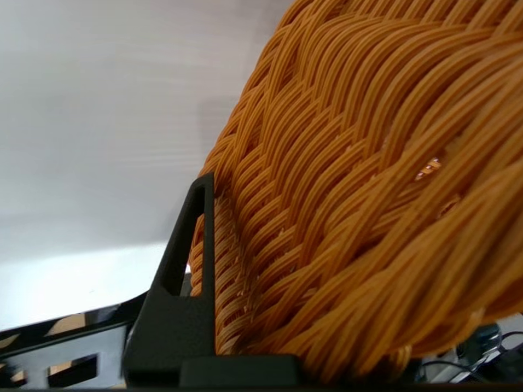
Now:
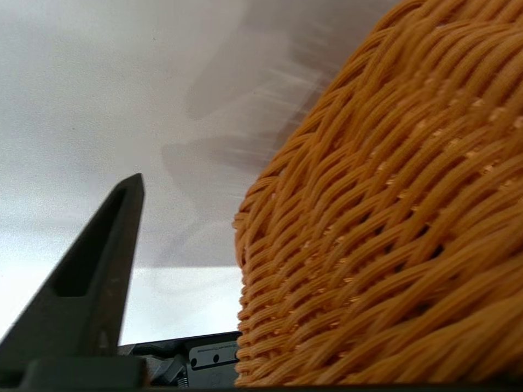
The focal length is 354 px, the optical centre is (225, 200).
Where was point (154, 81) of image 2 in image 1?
out of view
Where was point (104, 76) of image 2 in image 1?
out of view
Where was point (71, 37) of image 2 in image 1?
out of view
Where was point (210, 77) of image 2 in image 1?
out of view
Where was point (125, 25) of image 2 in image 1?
out of view
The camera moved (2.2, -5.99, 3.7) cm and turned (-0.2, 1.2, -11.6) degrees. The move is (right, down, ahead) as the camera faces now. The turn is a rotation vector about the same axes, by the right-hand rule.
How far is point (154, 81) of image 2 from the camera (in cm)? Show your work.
Same point in image 1: out of view, so can't triangulate
Depth by eye ≈ 12.2 cm
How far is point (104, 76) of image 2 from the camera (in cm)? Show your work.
Same point in image 1: out of view, so can't triangulate
Depth by eye ≈ 11.5 cm
